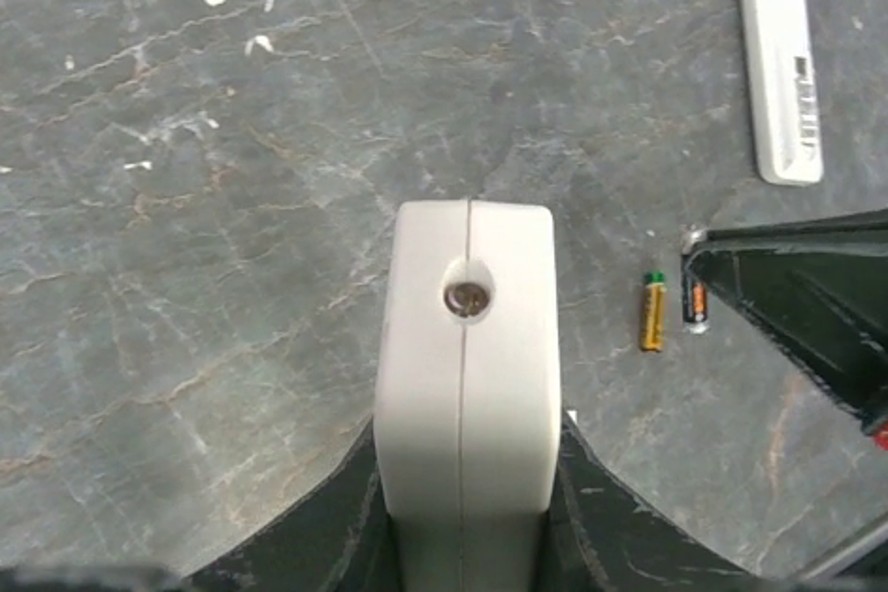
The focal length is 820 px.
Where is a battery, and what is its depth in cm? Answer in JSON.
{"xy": [653, 306], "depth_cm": 42.9}
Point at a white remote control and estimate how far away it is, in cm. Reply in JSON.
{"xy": [781, 70], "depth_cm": 48.5}
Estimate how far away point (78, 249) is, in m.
0.290
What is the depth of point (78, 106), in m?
0.293
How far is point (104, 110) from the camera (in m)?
0.298
